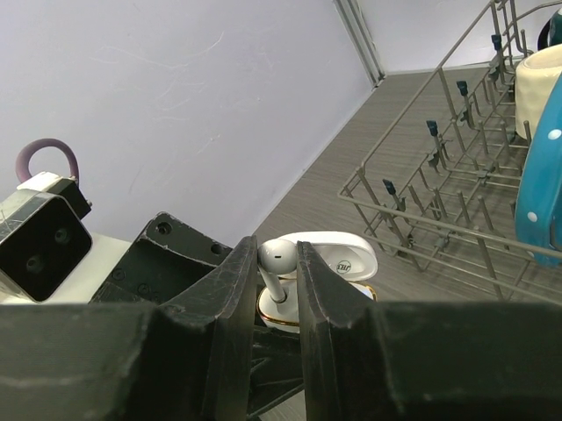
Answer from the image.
Work out whether the spot at pixel <208, 222> or the spot at pixel <129, 133> is the more distant one.
=> The spot at pixel <208, 222>
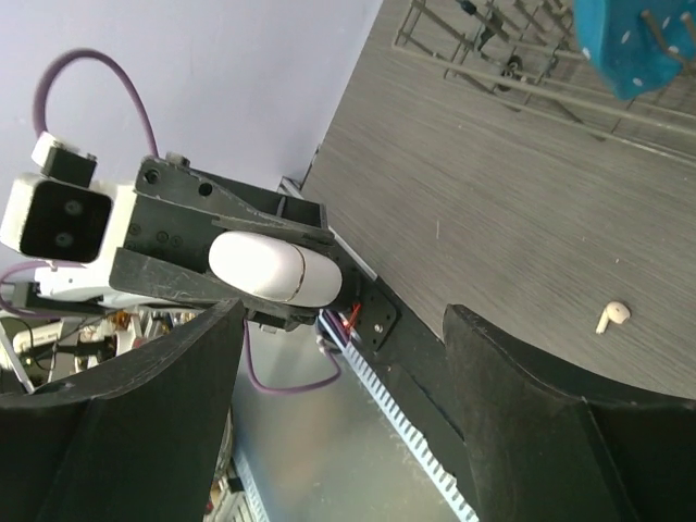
Work out whether the spot at pixel <250, 181> or the spot at pixel <462, 123> is the more distant one.
=> The spot at pixel <250, 181>
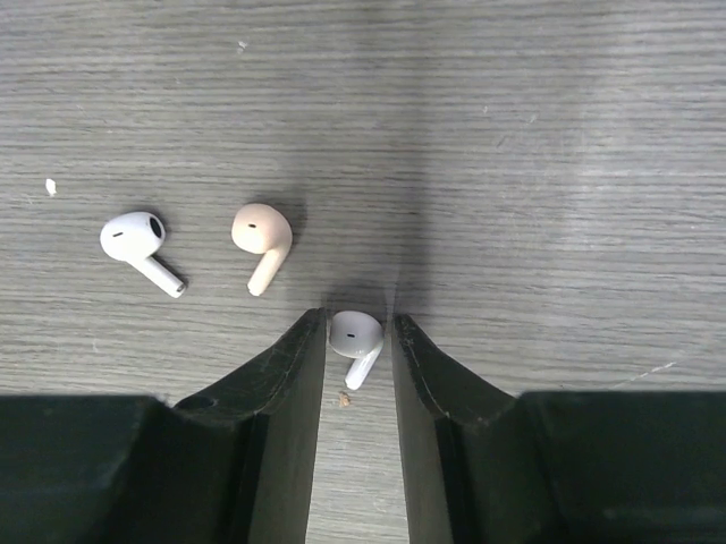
Work out whether the spot at pixel <94, 226> or the spot at pixel <388, 484> is the more distant one.
=> The spot at pixel <388, 484>
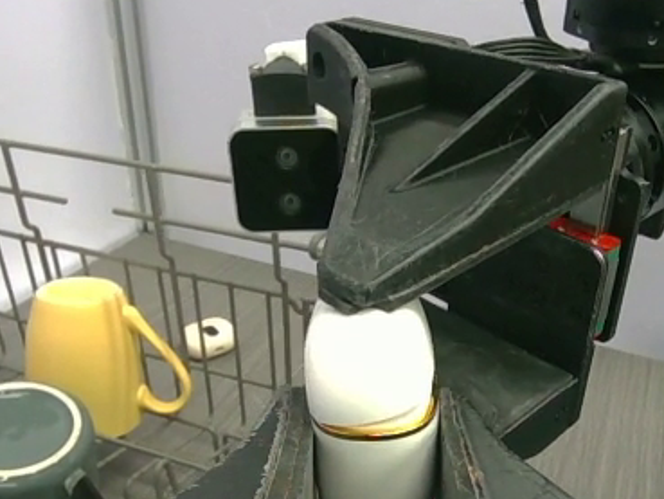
Work out whether the spot at pixel <108, 229> or the spot at pixel <20, 458> is the more distant one.
=> The spot at pixel <108, 229>
